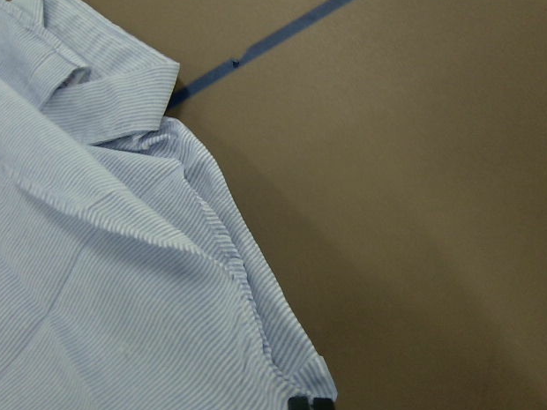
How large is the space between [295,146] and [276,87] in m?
0.043

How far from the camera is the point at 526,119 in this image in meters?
0.215

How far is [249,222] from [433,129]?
4.59 inches

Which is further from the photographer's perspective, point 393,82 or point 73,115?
point 73,115

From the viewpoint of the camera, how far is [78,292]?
0.233 meters

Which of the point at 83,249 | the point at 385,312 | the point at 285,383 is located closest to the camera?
the point at 285,383

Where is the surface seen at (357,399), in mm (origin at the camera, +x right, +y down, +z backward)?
(42, 97, -203)

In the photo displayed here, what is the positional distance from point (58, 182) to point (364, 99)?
179mm

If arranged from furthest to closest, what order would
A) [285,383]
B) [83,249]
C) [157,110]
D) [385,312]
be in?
[157,110] → [83,249] → [385,312] → [285,383]

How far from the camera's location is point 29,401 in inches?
9.55

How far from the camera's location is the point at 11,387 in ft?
0.811

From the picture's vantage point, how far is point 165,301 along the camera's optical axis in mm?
208

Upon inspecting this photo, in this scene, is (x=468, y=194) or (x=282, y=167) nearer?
(x=468, y=194)

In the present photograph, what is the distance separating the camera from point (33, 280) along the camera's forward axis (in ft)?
0.826

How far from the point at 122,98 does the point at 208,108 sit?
0.056 meters

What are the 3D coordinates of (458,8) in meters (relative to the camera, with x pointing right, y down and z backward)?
(0.109, -0.116, -0.238)

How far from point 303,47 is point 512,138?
13.3 cm

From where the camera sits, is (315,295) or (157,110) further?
(157,110)

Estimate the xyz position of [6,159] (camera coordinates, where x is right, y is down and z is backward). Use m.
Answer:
(-0.158, -0.027, -0.241)

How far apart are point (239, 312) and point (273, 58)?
16.2 cm

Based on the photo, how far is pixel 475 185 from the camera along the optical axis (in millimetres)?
213

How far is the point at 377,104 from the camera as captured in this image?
23.8 cm

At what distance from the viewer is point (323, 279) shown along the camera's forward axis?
0.221 metres
